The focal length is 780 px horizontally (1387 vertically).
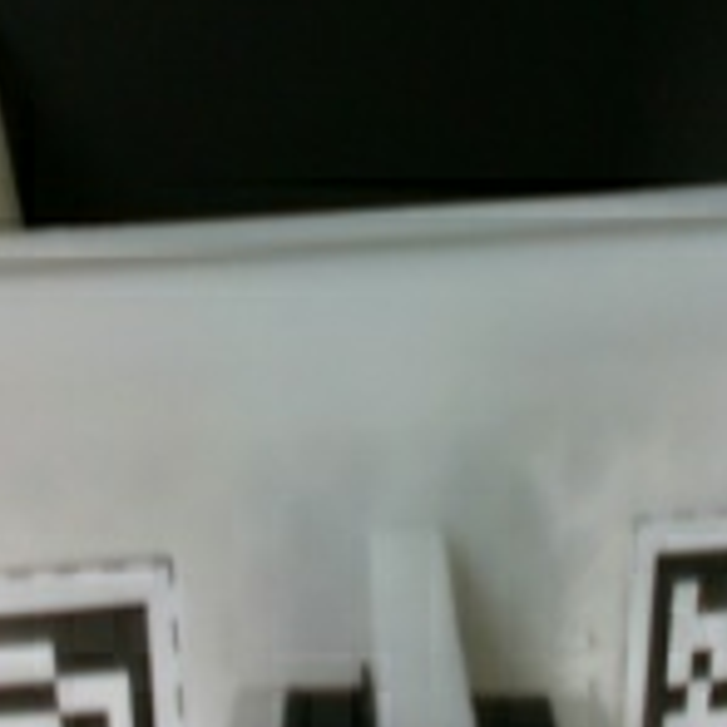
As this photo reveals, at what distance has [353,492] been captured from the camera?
0.105 m

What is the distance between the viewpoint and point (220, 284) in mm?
97

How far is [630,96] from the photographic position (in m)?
0.131

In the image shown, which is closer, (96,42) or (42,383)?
(42,383)

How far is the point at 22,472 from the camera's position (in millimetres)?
102

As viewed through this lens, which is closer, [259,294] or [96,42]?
[259,294]

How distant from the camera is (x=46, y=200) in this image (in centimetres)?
13.1

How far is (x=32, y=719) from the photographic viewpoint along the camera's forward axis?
0.111 meters

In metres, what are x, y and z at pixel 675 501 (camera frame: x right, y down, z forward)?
(0.043, 0.011, 0.108)

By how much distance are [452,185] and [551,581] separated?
0.043 m

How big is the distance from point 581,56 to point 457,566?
0.054 meters

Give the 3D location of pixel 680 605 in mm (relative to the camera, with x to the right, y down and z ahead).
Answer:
(45, 19, 112)

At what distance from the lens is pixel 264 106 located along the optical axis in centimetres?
12.9

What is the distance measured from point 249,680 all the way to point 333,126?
5.2 centimetres

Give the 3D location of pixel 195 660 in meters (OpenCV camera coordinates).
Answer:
(-0.024, 0.023, 0.110)

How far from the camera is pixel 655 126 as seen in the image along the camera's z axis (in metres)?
0.132

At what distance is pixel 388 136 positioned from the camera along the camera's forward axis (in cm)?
13.1

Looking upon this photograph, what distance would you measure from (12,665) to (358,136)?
0.069 metres

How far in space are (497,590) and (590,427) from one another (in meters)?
0.018

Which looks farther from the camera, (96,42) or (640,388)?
(96,42)
